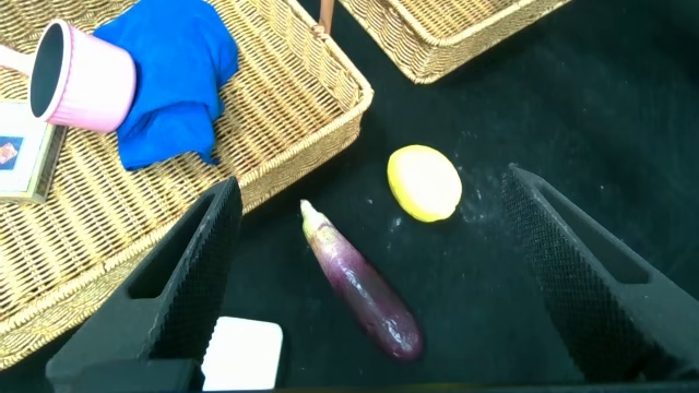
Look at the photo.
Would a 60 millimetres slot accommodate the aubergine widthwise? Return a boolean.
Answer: True
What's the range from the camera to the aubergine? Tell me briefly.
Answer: Roughly 303 millimetres.
